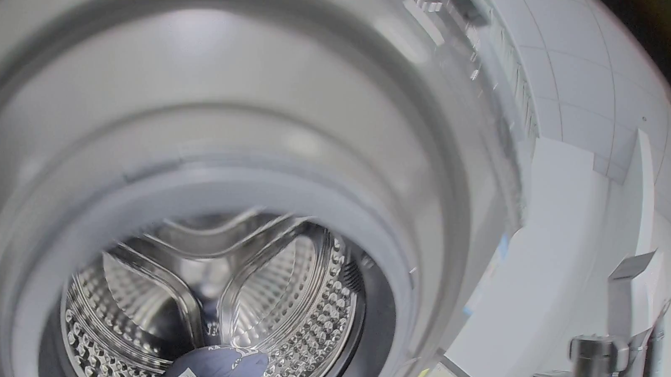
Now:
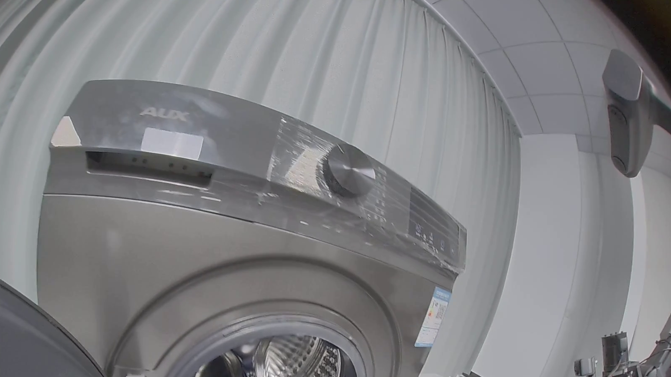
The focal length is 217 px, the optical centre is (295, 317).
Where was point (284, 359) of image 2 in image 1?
[260, 308]
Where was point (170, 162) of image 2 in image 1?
out of view
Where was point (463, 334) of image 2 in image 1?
hidden
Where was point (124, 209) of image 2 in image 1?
out of view
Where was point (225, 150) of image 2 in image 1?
out of view
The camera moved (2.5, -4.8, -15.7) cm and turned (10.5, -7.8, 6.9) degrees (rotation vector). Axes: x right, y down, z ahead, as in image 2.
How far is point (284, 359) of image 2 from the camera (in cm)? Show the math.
Same point in image 1: (260, 308)
Lens distortion: small
Corrected for the turn = (260, 308) rotated by (-10.5, 7.8, -6.9) degrees = (291, 350)
Parallax in y = 350 - 359 = -9 px, too small to triangulate
Depth ≈ 58.9 cm
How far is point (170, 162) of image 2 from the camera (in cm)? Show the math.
Same point in image 1: out of view, so can't triangulate
Depth ≈ 14.7 cm
